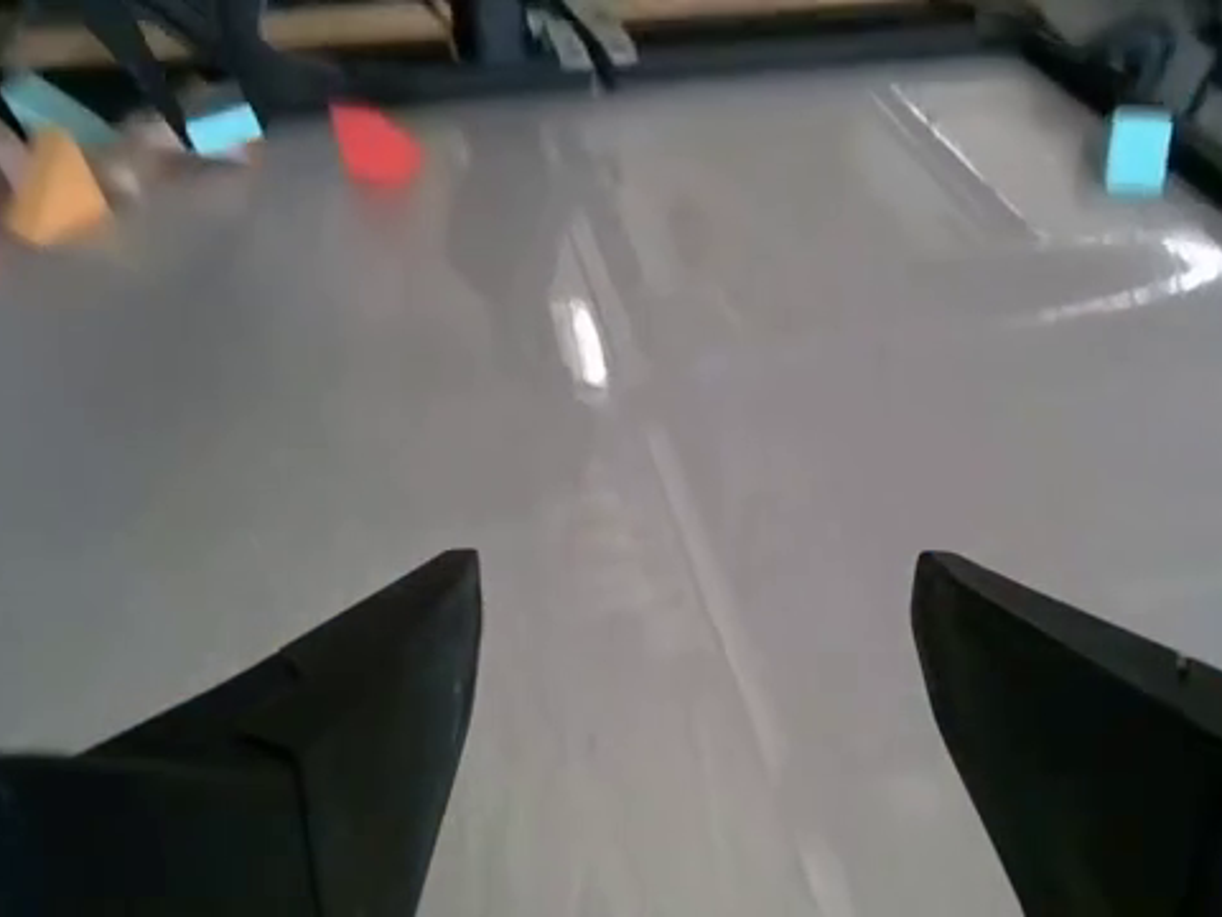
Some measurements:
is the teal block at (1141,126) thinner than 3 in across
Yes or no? Yes
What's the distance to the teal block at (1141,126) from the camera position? Roughly 44.9 cm.
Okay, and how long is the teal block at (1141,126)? 4.6 cm.
